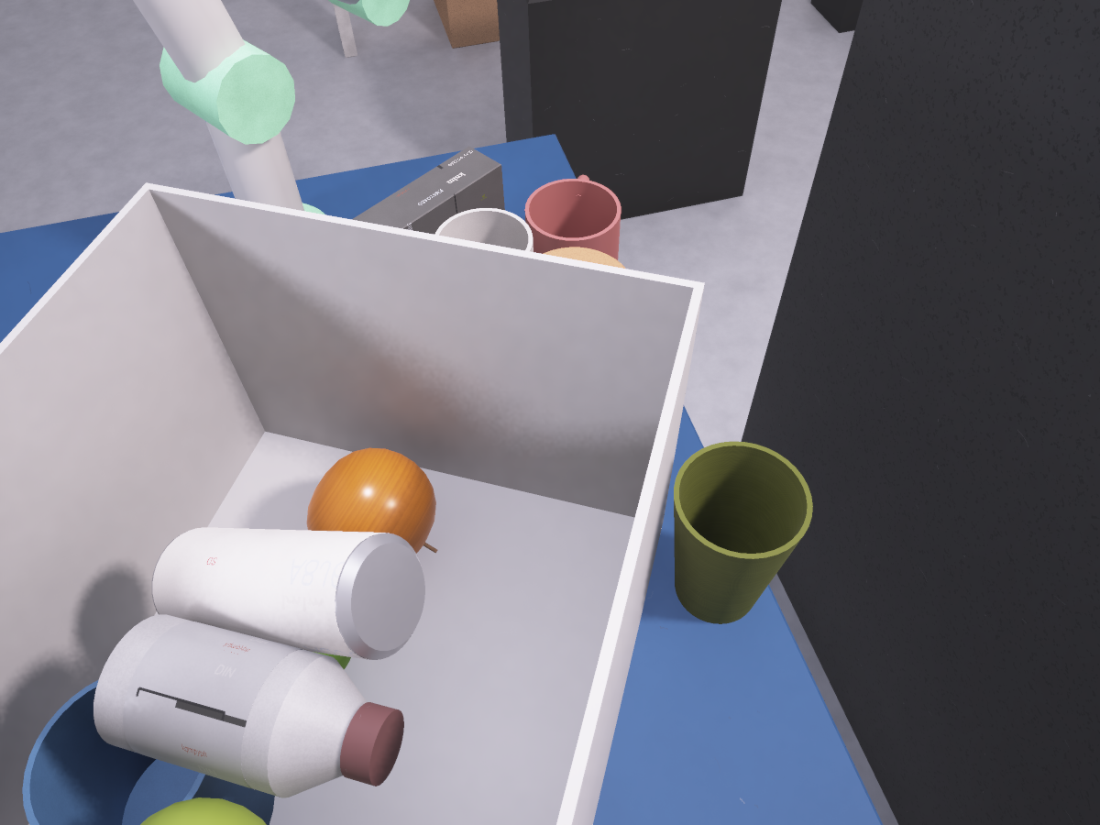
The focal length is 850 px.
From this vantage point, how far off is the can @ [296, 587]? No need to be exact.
approximately 14 in
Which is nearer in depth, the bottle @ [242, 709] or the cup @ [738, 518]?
the bottle
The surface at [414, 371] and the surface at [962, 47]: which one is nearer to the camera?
the surface at [414, 371]
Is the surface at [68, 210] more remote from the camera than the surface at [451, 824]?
yes
